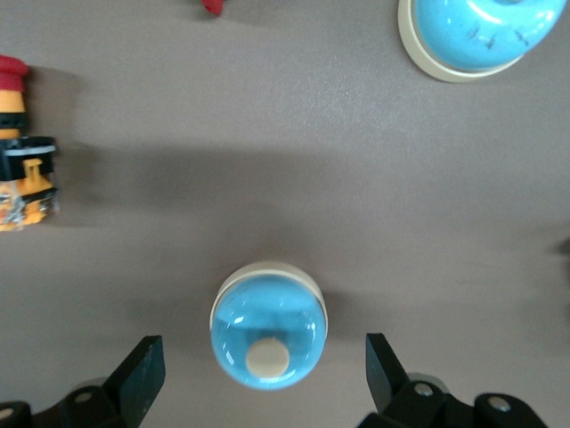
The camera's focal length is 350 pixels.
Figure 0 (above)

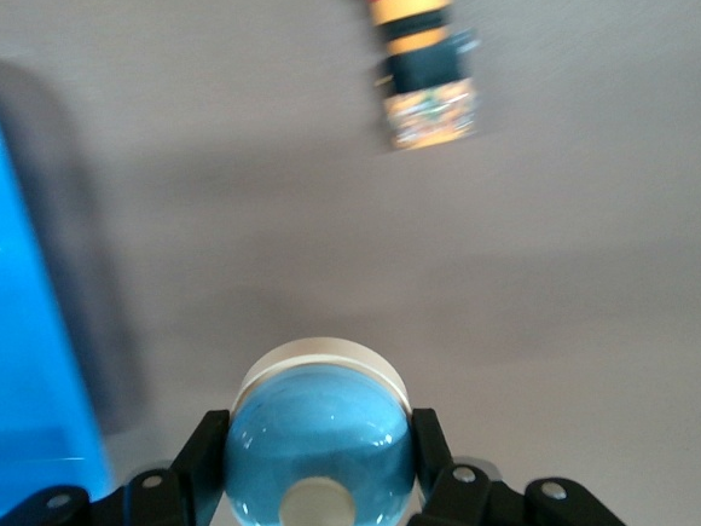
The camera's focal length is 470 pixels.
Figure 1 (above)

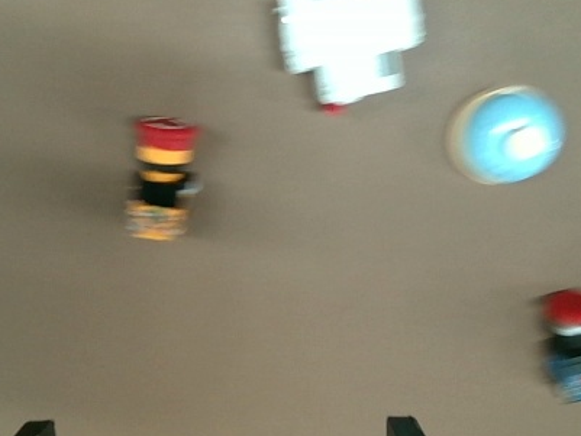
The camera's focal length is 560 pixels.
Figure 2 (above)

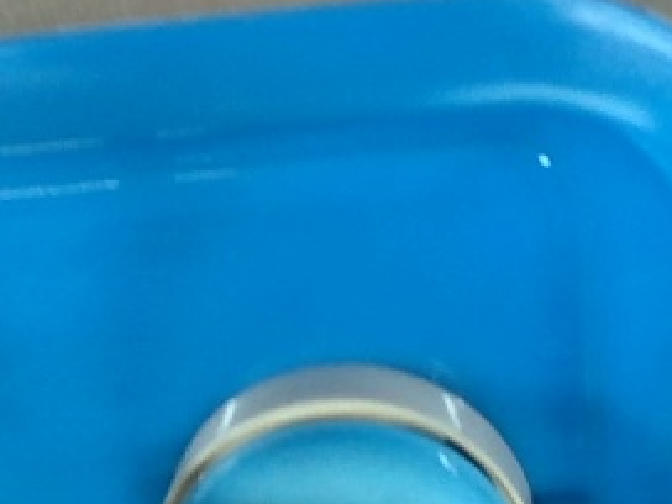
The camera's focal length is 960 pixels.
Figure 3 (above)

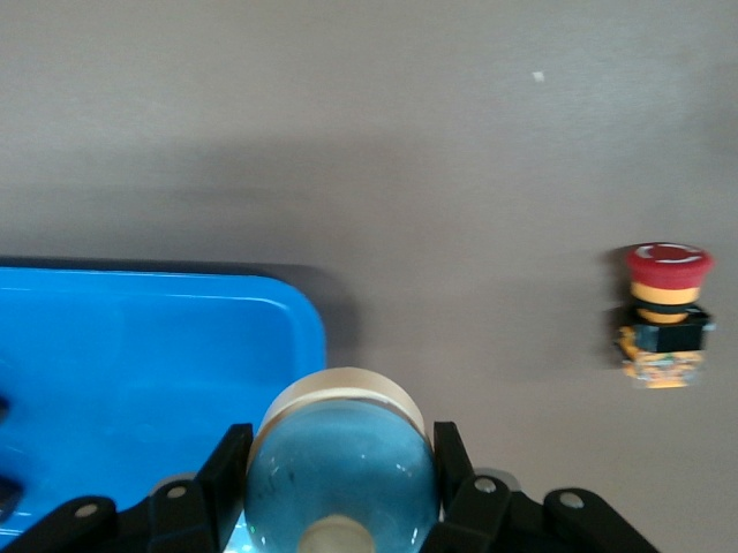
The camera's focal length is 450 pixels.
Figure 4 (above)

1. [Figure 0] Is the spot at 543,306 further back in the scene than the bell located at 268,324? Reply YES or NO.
YES
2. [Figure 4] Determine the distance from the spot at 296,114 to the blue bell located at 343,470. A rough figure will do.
about 194 millimeters
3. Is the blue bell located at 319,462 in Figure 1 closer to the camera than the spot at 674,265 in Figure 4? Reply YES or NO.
YES
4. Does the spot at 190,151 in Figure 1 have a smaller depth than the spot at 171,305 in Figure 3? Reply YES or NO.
NO
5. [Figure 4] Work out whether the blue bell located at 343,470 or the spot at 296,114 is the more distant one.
the spot at 296,114
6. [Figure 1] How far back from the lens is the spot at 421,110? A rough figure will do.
about 198 millimeters
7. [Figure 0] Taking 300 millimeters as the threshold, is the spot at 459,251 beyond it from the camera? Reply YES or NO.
NO
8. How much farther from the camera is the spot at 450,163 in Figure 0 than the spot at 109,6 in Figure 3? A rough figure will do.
28 millimeters
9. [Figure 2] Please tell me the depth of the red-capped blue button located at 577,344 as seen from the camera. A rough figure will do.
about 414 millimeters
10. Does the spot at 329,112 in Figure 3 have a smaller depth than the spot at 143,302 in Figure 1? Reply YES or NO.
YES
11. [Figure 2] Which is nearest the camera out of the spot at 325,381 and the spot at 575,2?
the spot at 575,2
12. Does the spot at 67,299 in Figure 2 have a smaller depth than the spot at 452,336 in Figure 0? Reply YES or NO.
NO
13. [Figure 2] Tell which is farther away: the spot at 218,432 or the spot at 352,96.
the spot at 218,432
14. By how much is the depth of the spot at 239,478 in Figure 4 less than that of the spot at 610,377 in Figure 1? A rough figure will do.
137 millimeters
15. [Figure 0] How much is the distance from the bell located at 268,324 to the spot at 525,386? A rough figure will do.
about 166 millimeters
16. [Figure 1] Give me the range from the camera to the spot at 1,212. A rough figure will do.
about 214 millimeters
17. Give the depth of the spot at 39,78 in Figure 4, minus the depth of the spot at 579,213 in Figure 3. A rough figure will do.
109 millimeters
